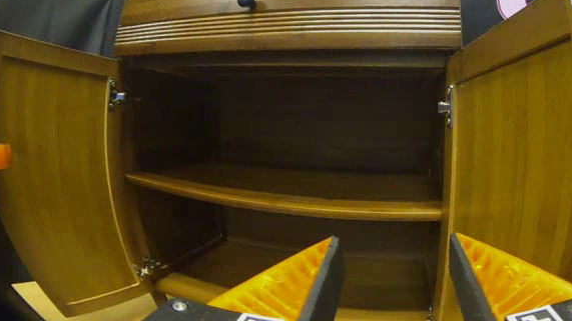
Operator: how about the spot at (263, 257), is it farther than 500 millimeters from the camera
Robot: yes
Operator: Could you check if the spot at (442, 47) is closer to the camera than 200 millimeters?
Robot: no
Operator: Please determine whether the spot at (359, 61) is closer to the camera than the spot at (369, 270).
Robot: yes
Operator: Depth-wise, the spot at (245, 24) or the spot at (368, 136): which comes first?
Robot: the spot at (245, 24)
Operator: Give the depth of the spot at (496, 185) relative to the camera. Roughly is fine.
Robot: about 223 millimeters
